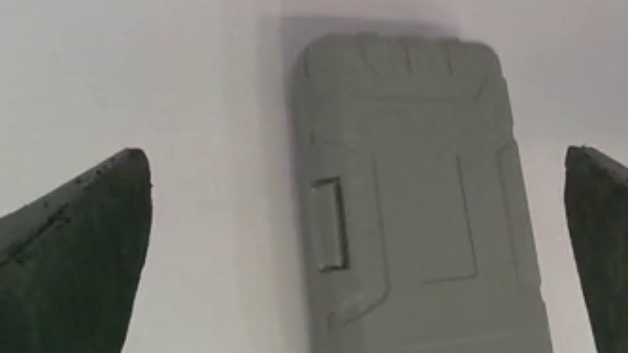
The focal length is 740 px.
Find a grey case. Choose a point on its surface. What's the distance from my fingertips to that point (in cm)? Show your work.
Where the fingertips would meet: at (356, 170), depth: about 14.9 cm
Grey case: at (430, 333), depth: about 34.8 cm
Ahead = object depth - fingertip depth = 34.8 - 14.9 = 19.9 cm
Right of the fingertips: about 3.2 cm
Down from the fingertips: about 10.2 cm
Distance = sqrt(ahead^2 + right^2 + down^2) = sqrt(19.9^2 + 3.2^2 + 10.2^2) = 22.6 cm
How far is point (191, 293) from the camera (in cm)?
35.4
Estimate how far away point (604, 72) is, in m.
0.514
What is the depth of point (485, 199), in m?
0.385
